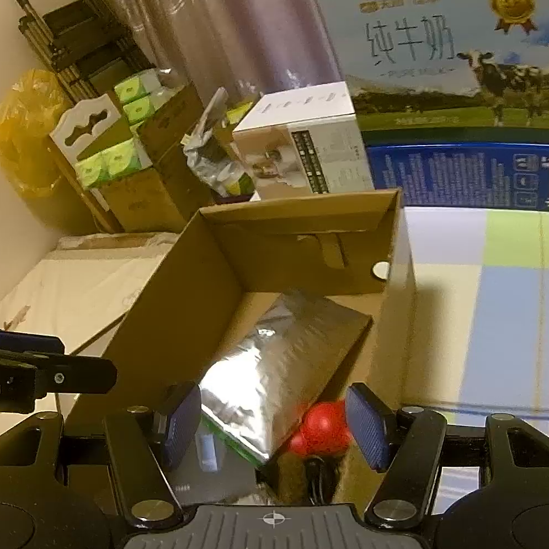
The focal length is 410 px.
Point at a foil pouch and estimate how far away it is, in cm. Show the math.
Pixel: (257, 392)
Opposite edges: (245, 336), (318, 395)
Size in the image = sqrt((318 - 245)**2 + (395 - 336)**2) = 94 px
Physical size ~ 7.8 cm
Depth = focal length * physical size / size in the image = 410 * 7.8 / 94 = 34.0 cm
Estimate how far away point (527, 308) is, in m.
0.347
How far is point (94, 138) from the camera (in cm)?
132.8
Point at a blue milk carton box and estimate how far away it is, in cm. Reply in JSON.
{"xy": [459, 51], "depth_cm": 33.5}
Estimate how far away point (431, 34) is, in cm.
33.4
